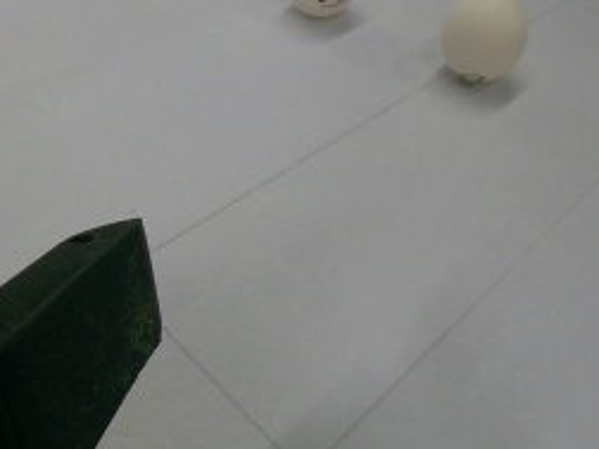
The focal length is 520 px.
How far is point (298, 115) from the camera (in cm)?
22.5
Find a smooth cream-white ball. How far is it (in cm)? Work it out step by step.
Position in the image: (483, 36)
Opposite edges: (443, 41), (524, 41)
Size in the image = 524 - 443 = 81 px
Actual size ~ 3.6 cm
Depth = focal length * actual size / size in the image = 520 * 3.6 / 81 = 23.1 cm
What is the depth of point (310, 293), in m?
0.167
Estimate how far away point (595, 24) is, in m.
0.302
